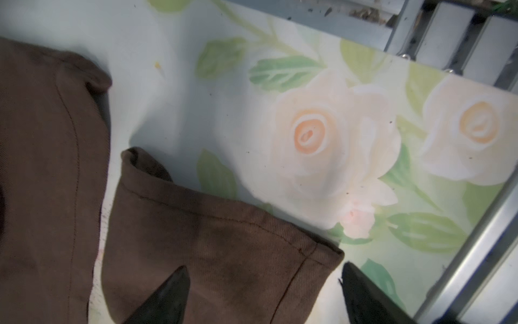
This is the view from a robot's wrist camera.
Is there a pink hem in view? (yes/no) No
